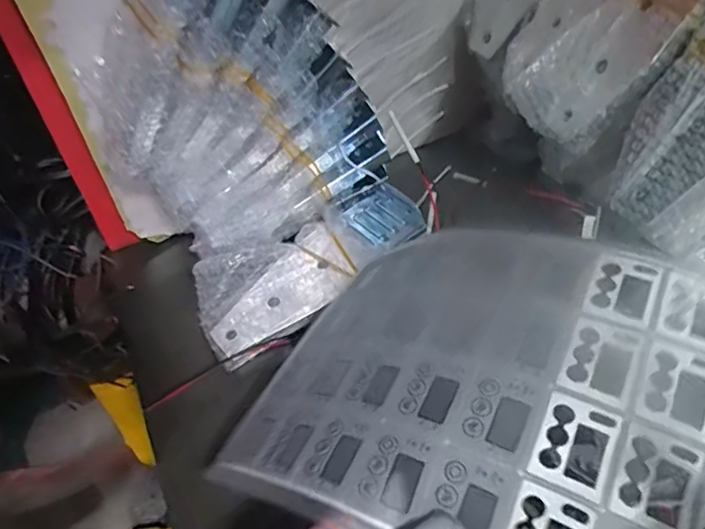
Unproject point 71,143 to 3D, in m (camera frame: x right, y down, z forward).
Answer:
(-0.212, -0.091, 0.426)

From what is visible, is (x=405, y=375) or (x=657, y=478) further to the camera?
(x=405, y=375)

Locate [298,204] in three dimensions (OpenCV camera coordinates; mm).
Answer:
(-43, -47, 450)

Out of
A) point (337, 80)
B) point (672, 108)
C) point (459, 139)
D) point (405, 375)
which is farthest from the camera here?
point (459, 139)

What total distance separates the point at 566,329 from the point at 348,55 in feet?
0.909

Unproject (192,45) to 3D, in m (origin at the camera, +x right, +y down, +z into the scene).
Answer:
(-0.095, -0.130, 0.339)

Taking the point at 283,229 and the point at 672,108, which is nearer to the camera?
the point at 672,108

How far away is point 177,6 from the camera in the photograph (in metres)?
0.314

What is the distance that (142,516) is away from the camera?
42.12 inches

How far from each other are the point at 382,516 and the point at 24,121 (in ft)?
1.627

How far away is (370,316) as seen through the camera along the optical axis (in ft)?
1.107

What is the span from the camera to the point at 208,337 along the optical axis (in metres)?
0.404

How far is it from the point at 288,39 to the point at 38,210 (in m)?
0.271

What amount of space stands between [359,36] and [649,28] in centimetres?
19.7

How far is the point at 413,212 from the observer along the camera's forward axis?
0.447m

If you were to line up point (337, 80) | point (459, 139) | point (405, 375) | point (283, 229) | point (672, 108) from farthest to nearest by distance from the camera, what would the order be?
point (459, 139) → point (283, 229) → point (337, 80) → point (672, 108) → point (405, 375)

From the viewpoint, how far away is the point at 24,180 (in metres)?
0.454

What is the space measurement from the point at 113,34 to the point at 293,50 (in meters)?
0.117

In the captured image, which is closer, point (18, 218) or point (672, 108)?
point (672, 108)

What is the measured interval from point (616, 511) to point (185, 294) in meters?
0.369

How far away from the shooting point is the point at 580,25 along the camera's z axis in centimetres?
37.4

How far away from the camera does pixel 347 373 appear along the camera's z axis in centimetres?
30.9

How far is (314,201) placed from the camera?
1.494 ft
